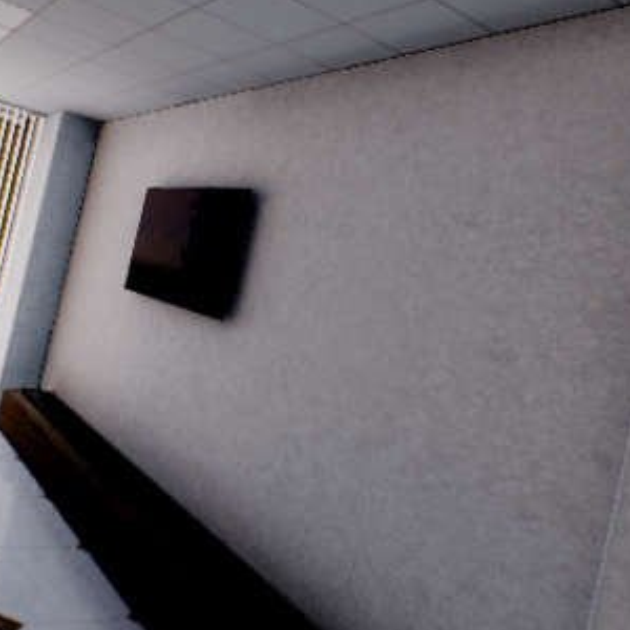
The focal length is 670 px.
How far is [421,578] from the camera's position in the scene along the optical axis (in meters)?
2.79

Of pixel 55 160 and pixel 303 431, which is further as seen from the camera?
pixel 55 160

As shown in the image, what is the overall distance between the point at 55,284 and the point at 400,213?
14.1 feet

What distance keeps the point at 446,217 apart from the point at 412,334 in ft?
1.69

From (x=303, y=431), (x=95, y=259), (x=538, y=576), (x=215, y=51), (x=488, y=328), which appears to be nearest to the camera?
(x=538, y=576)

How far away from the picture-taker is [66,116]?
19.9ft

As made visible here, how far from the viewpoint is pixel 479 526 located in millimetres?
2637

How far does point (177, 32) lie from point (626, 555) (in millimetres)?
3004

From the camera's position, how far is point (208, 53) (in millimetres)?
3691

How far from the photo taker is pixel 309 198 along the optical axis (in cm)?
365

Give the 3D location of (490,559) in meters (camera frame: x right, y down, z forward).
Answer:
(0.58, 0.84, 2.59)

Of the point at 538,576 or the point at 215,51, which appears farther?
the point at 215,51

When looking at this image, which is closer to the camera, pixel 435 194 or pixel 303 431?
pixel 435 194

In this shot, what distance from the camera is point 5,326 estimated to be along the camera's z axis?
627cm

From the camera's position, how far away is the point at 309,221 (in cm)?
362

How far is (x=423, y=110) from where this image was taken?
314 centimetres

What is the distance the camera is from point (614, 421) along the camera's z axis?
2353mm

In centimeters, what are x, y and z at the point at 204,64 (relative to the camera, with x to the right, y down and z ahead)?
(-67, -152, 389)

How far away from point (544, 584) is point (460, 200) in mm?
1428

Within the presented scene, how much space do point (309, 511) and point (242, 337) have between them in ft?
3.53

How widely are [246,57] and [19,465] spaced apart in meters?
3.49

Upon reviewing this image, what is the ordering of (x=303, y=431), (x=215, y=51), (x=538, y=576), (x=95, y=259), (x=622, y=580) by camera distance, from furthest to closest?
(x=95, y=259) > (x=215, y=51) > (x=303, y=431) > (x=538, y=576) > (x=622, y=580)

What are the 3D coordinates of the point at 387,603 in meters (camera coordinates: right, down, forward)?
(0.25, 1.13, 2.88)
